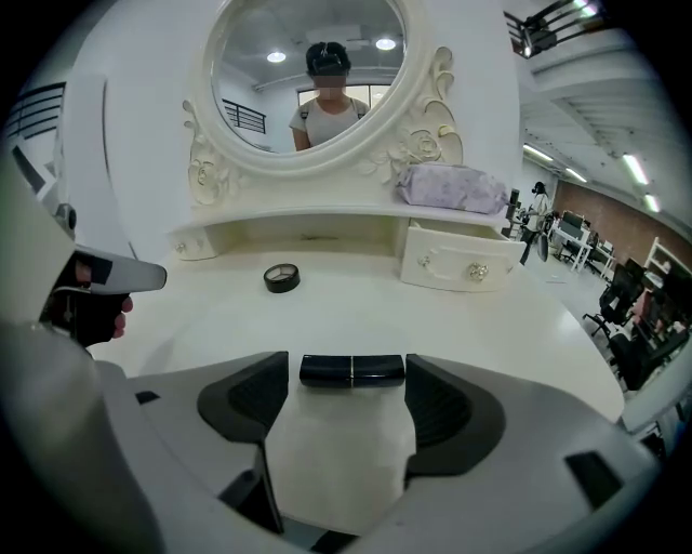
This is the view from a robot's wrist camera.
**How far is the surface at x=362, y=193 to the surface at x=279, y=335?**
Approximately 29.7 cm.

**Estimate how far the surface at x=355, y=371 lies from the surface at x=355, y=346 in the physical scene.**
Approximately 3.9 cm.

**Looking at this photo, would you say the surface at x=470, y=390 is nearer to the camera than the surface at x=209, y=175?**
Yes.

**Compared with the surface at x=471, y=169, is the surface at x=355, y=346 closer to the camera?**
Yes.

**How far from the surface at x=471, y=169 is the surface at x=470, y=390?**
Approximately 26.9 cm.

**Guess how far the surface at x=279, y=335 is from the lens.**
Approximately 15.5 cm.

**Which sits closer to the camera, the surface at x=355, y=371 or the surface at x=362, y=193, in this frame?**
The surface at x=355, y=371.

